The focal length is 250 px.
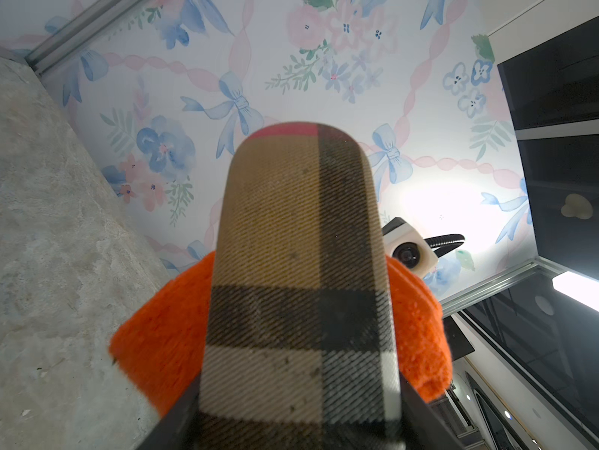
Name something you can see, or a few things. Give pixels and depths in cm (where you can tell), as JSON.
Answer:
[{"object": "closed eyeglass case", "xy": [300, 253], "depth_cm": 8.2}, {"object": "fluffy orange cloth", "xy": [156, 342]}]

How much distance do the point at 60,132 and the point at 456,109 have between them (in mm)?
895

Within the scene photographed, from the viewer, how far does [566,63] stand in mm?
1677

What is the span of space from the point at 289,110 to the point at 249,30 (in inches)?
7.22

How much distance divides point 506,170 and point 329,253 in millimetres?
757

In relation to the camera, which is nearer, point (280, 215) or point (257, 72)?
point (280, 215)

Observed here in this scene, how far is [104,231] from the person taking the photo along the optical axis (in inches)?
21.24

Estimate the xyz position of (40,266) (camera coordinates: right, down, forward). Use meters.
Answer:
(-0.410, 0.061, 0.401)

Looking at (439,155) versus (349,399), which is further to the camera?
(439,155)

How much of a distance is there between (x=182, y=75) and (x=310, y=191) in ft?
2.21

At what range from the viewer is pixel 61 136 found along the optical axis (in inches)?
21.62

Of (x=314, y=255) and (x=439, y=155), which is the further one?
(x=439, y=155)

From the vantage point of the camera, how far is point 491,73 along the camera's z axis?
0.58 metres

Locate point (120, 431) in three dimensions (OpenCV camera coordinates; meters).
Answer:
(-0.285, 0.308, 0.397)

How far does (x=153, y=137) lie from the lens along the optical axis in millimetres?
645

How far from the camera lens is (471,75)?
58.2cm

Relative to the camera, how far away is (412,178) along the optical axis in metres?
0.64

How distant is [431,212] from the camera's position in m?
0.66
